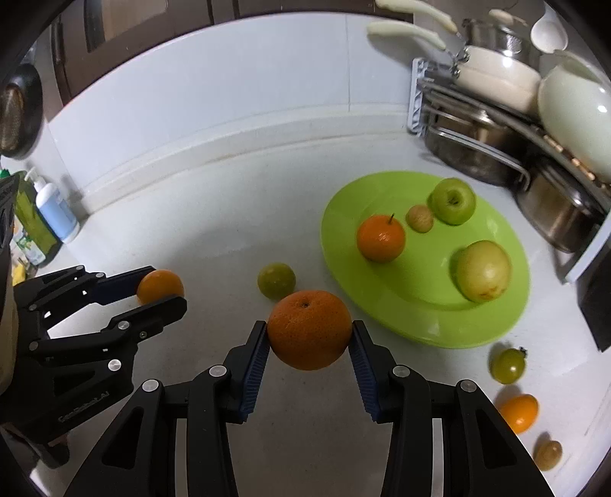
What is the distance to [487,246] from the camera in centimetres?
14.2

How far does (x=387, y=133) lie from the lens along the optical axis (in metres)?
0.40

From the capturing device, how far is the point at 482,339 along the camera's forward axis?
127 mm

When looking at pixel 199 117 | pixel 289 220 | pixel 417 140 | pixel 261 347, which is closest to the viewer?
pixel 261 347

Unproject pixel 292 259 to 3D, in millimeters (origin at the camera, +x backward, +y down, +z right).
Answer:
(-210, -2, -15)

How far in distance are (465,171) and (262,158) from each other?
0.33 meters

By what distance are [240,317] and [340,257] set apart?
9.3cm

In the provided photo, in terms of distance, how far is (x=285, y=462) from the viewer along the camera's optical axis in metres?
0.11

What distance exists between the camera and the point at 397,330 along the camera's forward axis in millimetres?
142

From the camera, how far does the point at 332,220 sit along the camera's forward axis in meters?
0.21

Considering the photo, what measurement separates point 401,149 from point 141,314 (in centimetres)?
41.7

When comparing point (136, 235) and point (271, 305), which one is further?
point (136, 235)

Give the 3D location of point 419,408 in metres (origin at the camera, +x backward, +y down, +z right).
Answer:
(-0.054, 0.043, 0.033)

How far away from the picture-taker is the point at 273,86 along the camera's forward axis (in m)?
0.30

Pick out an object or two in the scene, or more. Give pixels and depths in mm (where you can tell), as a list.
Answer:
- green apple [451,201]: 196 mm
- green tomato [508,365]
- small tan fruit [419,218]: 203 mm
- green plate [424,325]: 145 mm
- tangerine [381,238]: 173 mm
- soap bottle [55,212]

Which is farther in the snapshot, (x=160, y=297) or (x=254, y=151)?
(x=254, y=151)

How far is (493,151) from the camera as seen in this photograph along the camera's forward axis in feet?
0.72

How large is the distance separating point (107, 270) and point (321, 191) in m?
0.30
